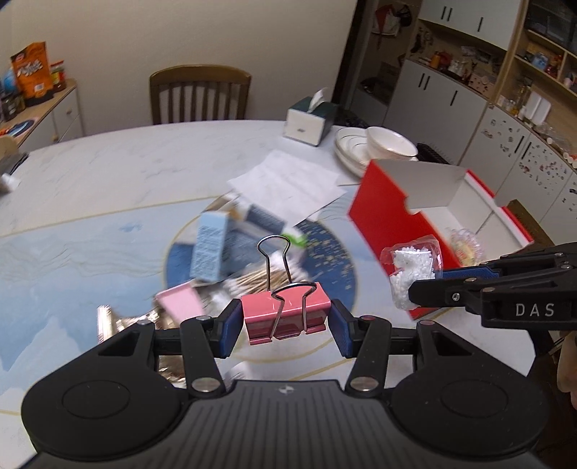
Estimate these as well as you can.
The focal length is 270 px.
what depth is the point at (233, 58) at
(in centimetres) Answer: It's about 100.0 cm away.
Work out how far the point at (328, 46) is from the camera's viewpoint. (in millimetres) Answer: Roughly 1083 mm.
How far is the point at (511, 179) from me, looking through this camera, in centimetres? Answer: The camera is 136.6 cm from the point at (511, 179).
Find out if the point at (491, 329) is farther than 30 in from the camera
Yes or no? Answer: No.
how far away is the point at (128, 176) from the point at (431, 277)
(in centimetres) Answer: It's about 47.6 cm.
